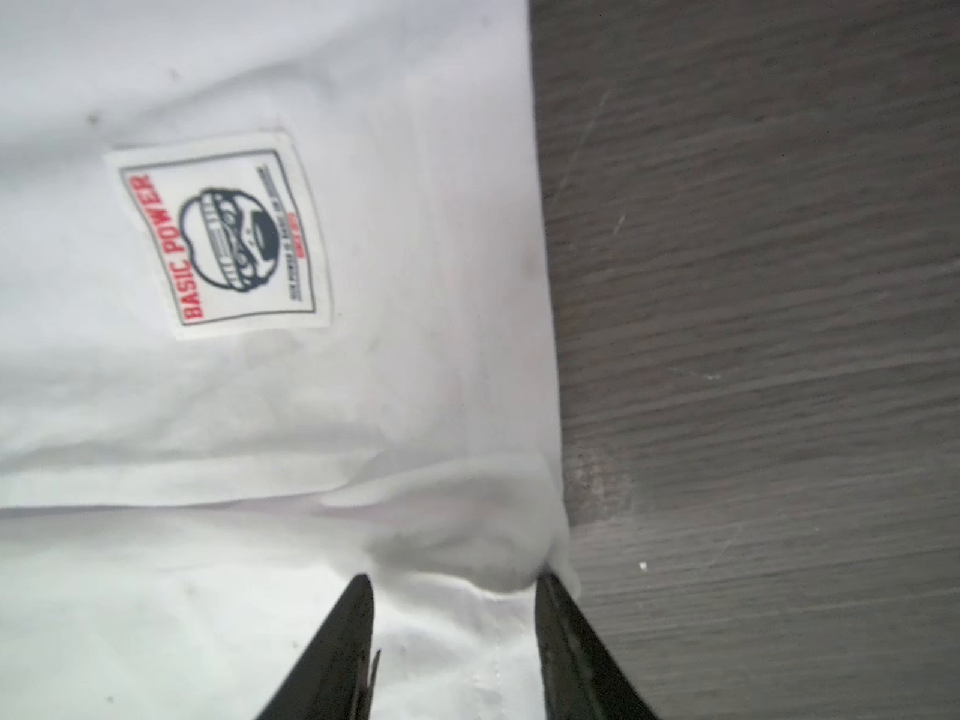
Please say if the small printed label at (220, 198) is on the left or right of the tool. Answer in a sentence.
=> Measured against the claw, the small printed label lies left.
Along the gripper's pointing direction, how far is the fingertip plane from the small printed label? (Unit: centimeters) No need to be exact. Answer in a sentence.
=> The small printed label lies ahead of the gripper tips, along the gripper axis, by 2 centimeters.
